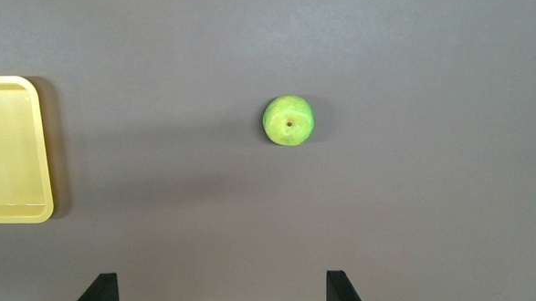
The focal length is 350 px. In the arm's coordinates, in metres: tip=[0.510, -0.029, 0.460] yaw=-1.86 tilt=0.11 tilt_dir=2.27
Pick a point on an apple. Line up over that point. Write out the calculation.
Apple: at (287, 120)
Where the gripper would land: (253, 129)
Error right in the image ≈ 0.055 m
Error up in the image ≈ 0.023 m
Image right, in the arm's axes = (cos(yaw), sin(yaw)) = (cos(-1.86), sin(-1.86)) = (-0.285, -0.958)
Image up, in the arm's axes = (-sin(yaw), cos(yaw)) = (0.958, -0.285)
Move = error right × image right + error up × image up = 0.055 × (-0.285, -0.958) + 0.023 × (0.958, -0.285) = (0.006, -0.059) m
Target = tip + move = (0.510, -0.029) + (0.006, -0.059) = (0.516, -0.088) m
Distance to move = √(0.006² + (-0.059)²) = 0.059 m
Already lined up (within 0.02 m)? 0.059 ≥ 0.02, so no
